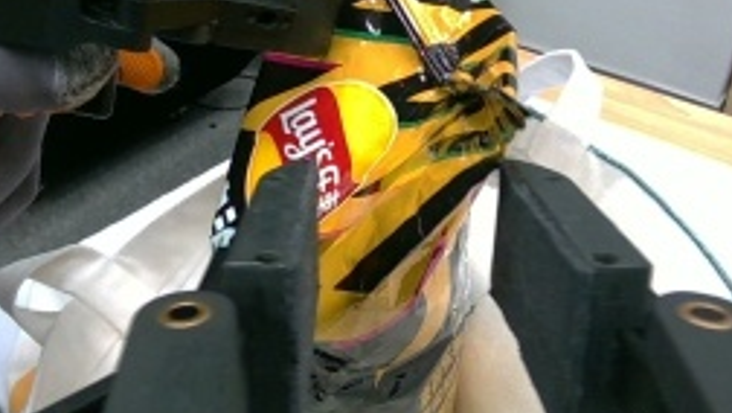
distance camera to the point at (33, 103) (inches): 6.9
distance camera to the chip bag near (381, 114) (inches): 6.3
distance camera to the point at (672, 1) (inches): 53.5
